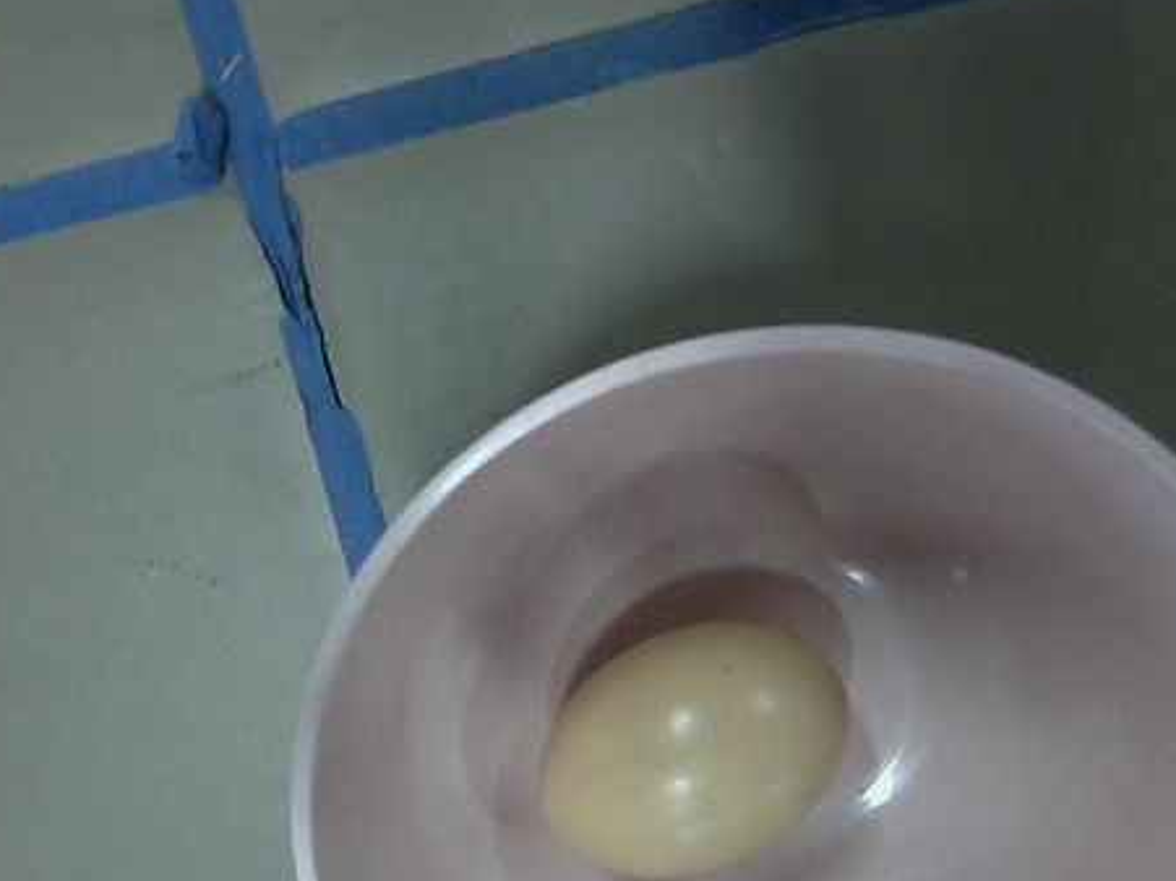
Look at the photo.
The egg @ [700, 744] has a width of 0.058 m.
